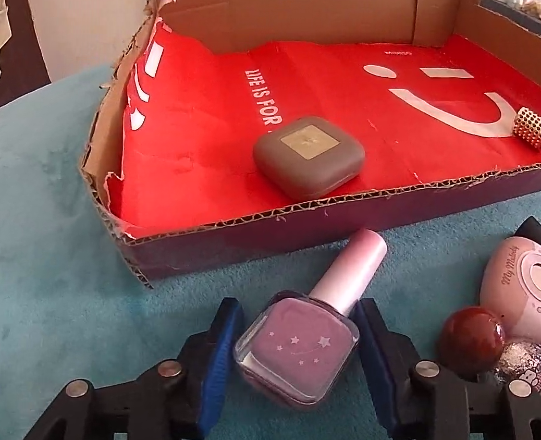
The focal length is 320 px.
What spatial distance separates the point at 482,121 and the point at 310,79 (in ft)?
0.484

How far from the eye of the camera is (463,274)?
0.129 meters

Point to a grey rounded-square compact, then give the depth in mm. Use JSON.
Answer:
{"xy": [308, 157], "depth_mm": 154}

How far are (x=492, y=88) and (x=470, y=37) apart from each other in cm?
9.0

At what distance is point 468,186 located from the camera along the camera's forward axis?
4.54 inches

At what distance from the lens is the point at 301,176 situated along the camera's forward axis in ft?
0.485

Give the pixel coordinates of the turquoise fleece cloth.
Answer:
(13,257)

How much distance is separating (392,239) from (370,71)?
191 mm

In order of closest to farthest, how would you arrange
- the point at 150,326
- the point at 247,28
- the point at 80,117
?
the point at 150,326 < the point at 80,117 < the point at 247,28

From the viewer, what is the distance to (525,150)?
186mm

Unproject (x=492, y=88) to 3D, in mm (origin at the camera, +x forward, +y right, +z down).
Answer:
(261, 232, -143)

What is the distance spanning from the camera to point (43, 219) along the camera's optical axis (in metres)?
0.167

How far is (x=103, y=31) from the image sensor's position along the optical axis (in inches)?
38.00

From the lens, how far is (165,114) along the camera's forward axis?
18.1 cm

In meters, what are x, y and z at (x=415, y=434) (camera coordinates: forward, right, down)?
(0.061, 0.035, 0.053)

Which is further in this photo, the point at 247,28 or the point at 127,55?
the point at 247,28

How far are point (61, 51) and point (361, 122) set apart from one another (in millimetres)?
1347

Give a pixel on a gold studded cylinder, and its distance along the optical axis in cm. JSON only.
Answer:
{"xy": [531, 128], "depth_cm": 18.0}

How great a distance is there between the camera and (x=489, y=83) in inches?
10.51

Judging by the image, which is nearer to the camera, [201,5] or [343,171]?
[343,171]
